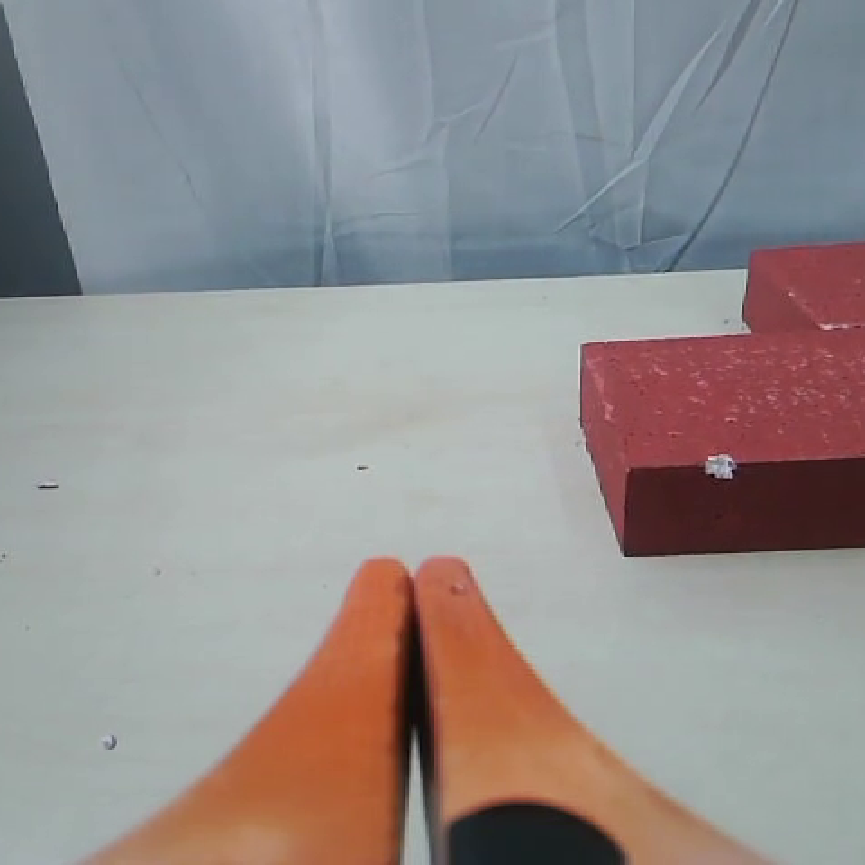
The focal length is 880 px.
Is the target, the brick @ (840,424), left or right of where the fingers are? right
Forward gap along the gripper's pointing direction between gripper tips and the brick @ (840,424)? 26.8 cm
